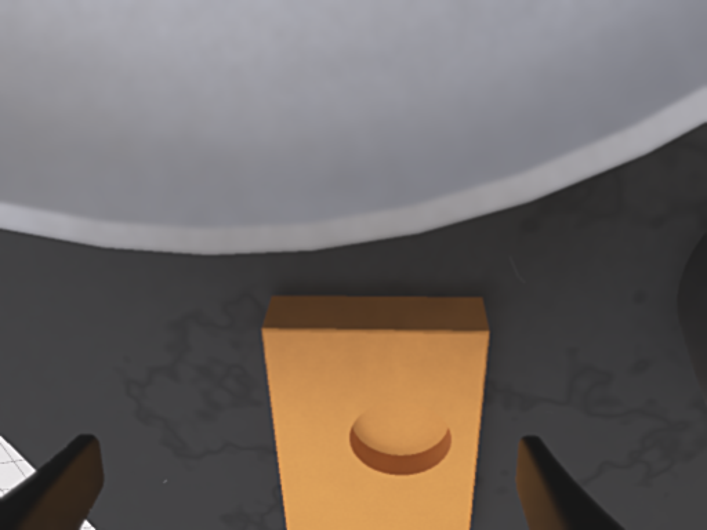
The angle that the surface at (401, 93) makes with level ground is 54 deg.
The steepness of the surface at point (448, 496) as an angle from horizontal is 0 deg.
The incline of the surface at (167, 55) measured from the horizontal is 41 deg.
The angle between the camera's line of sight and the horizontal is 59 deg.
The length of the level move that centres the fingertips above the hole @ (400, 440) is 0.04 m.
